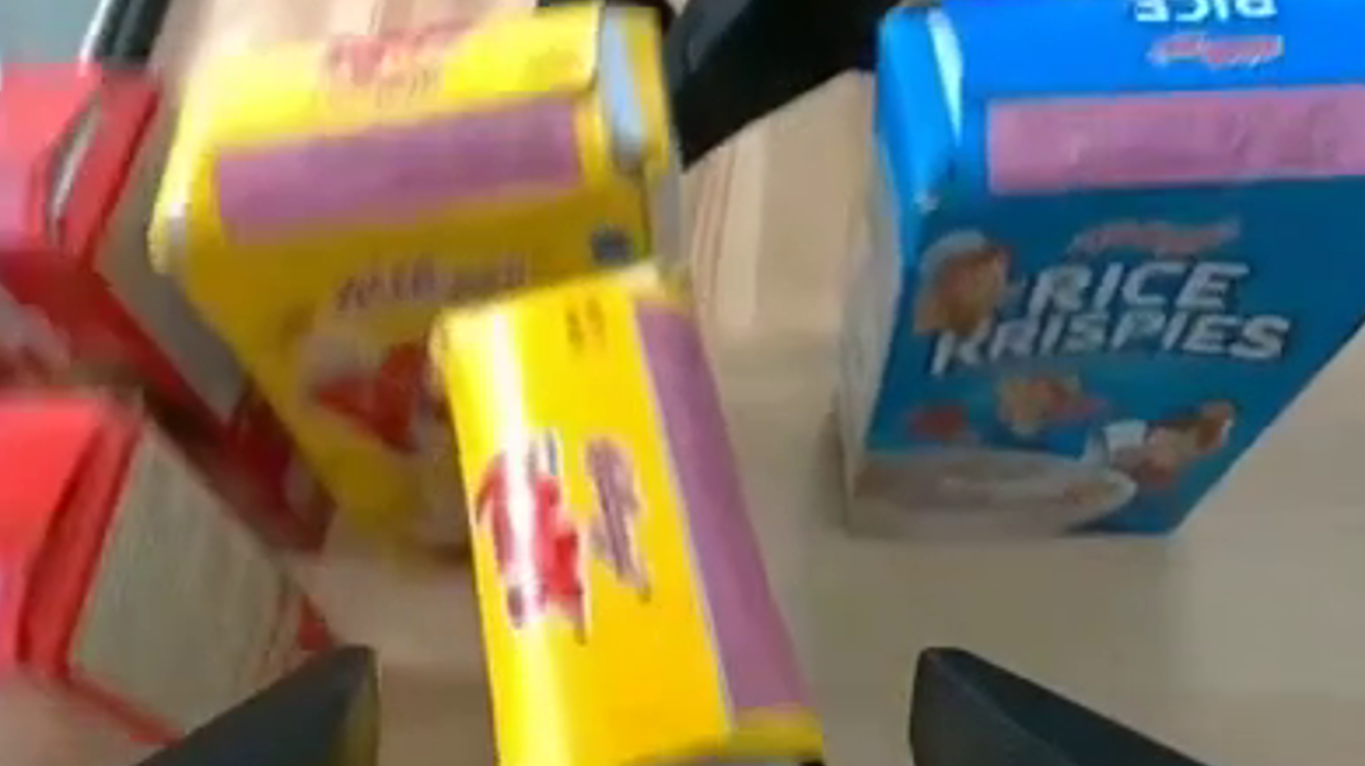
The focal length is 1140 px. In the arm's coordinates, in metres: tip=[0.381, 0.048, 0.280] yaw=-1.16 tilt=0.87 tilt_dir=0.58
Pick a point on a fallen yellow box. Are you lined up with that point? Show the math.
Fallen yellow box: at (621, 589)
Spot straight below the gripper: (683, 759)
Error right in the image ~ -0.006 m
Error up in the image ~ 0.020 m
Image right, in the arm's axes = (cos(yaw), sin(yaw)) = (cos(-1.16), sin(-1.16)) = (0.399, -0.917)
Image up, in the arm's axes = (-sin(yaw), cos(yaw)) = (0.917, 0.399)
Move = error right * image right + error up * image up = -0.006 * (0.399, -0.917) + 0.020 * (0.917, 0.399) = (0.016, 0.013) m
Target = tip + move = (0.381, 0.048) + (0.016, 0.013) = (0.397, 0.061) m
Distance to move = sqrt(0.016**2 + 0.013**2) = 0.021 m
Lined up (within 0.02 m)? 0.021 >= 0.02, so no
